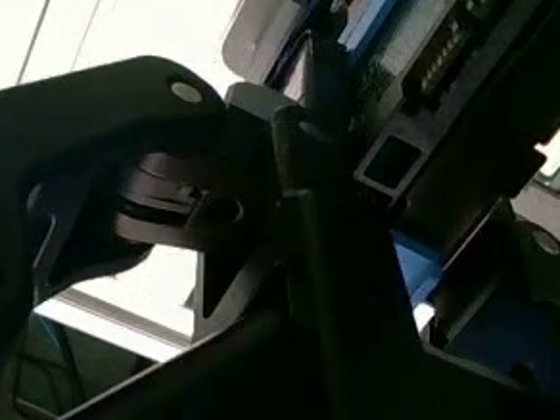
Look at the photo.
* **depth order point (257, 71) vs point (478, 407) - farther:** Point (257, 71)
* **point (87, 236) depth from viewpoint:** 10.7 centimetres
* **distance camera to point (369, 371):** 7.8 centimetres
